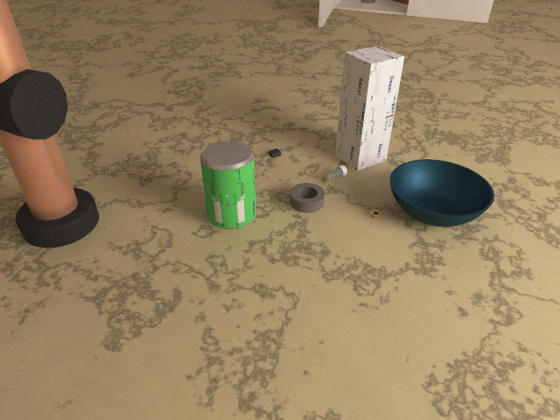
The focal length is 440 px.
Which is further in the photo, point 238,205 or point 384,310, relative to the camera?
point 238,205

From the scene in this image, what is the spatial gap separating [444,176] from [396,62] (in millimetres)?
196

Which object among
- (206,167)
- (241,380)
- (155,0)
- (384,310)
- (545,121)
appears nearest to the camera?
(241,380)

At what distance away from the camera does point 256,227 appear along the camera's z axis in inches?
25.48

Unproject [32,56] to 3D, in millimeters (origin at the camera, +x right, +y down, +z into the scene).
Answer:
(-703, -437, 1241)

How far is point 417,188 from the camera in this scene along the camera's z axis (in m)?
0.707

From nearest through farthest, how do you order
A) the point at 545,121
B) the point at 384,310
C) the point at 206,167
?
the point at 384,310, the point at 206,167, the point at 545,121

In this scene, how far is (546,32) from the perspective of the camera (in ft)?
4.722

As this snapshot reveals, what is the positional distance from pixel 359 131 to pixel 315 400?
1.460 feet

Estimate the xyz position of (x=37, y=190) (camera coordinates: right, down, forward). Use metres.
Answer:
(-0.318, -0.026, 0.572)

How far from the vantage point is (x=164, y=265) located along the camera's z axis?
583 mm

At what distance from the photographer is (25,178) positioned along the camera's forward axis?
56.1cm

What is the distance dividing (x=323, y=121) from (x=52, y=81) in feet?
1.781

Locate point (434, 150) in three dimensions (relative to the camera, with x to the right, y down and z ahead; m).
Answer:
(0.292, -0.112, 0.826)

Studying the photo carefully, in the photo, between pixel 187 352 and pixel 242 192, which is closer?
pixel 187 352

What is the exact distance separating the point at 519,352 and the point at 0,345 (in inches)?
22.56

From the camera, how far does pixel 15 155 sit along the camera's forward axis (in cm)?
54.1

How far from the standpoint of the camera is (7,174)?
29.81 inches

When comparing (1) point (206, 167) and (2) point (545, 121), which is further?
(2) point (545, 121)

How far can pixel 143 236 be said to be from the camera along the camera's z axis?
0.629 metres

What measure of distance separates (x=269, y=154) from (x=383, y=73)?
250mm

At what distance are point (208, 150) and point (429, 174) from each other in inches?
14.10

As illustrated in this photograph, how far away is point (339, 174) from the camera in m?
0.747
